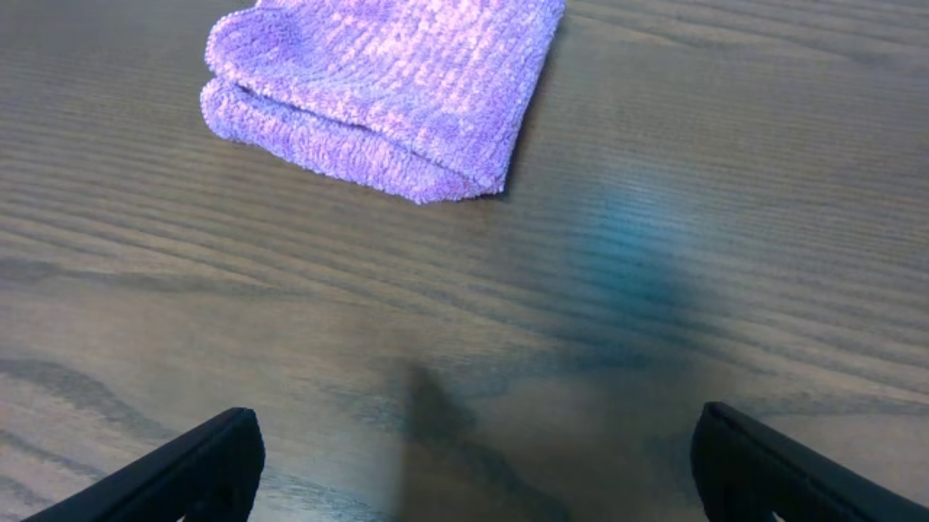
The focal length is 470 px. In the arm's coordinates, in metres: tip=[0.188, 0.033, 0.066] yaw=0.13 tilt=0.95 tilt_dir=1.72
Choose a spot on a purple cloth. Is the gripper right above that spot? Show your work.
Purple cloth: at (375, 87)
Going straight down, the gripper lands at: (471, 465)
Offset right in the image ~ -0.044 m
Offset up in the image ~ 0.156 m
Image right, in the arm's axes = (cos(yaw), sin(yaw)) = (cos(0.13), sin(0.13)) = (0.992, 0.130)
Image up, in the arm's axes = (-sin(yaw), cos(yaw)) = (-0.130, 0.992)
Move = offset right * image right + offset up * image up = -0.044 * (0.992, 0.130) + 0.156 * (-0.130, 0.992) = (-0.064, 0.149) m
New position = tip + move = (0.188, 0.033) + (-0.064, 0.149) = (0.124, 0.182) m
Distance to move = sqrt((-0.064)**2 + 0.149**2) = 0.162 m
Lined up (within 0.02 m)? 0.162 >= 0.02, so no
